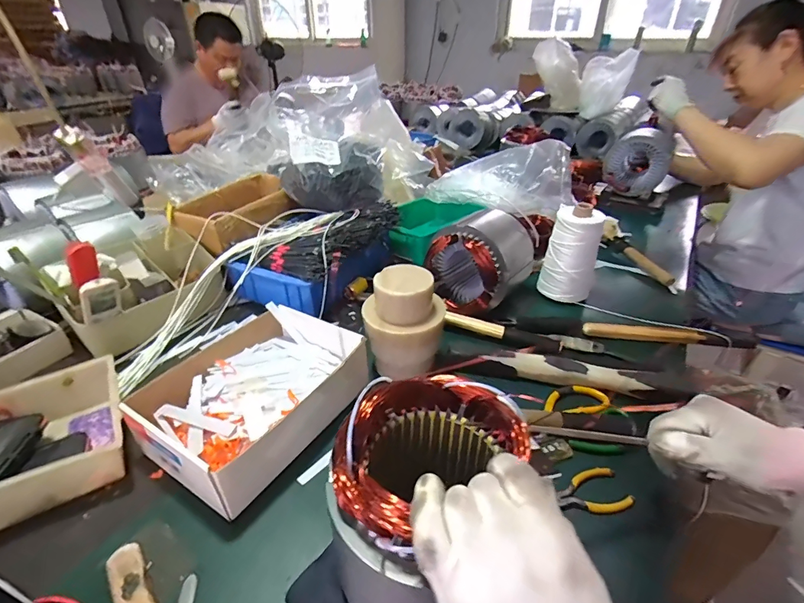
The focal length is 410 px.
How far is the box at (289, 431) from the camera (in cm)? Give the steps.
Edge pixels: (168, 475), (323, 320)
True size: about 27.8 cm
Size in the image = sqrt((323 - 168)^2 + (475 - 320)^2) = 219 px
Depth = focal length * true size / size in the image = 410 * 27.8 / 219 = 52.0 cm
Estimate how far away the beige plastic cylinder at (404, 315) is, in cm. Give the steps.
Edge pixels: (403, 264), (403, 379)
True size: about 15.6 cm
Size in the image = 379 - 264 = 115 px
Depth = focal length * true size / size in the image = 410 * 15.6 / 115 = 55.6 cm
